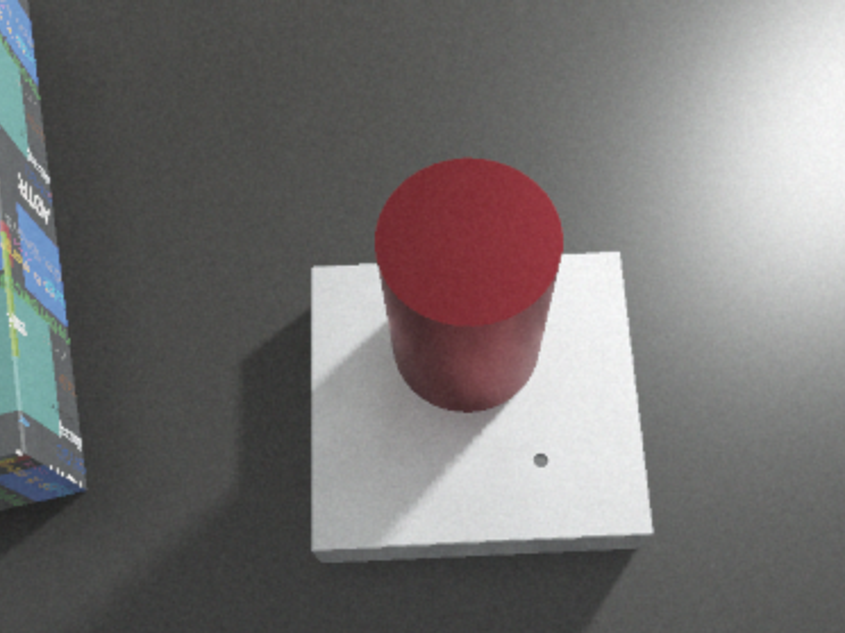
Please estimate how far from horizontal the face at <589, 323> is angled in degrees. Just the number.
0
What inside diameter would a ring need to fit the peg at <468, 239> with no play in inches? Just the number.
1.8
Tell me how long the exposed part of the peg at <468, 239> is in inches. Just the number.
2.6
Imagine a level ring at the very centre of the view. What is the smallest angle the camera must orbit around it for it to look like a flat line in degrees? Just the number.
66
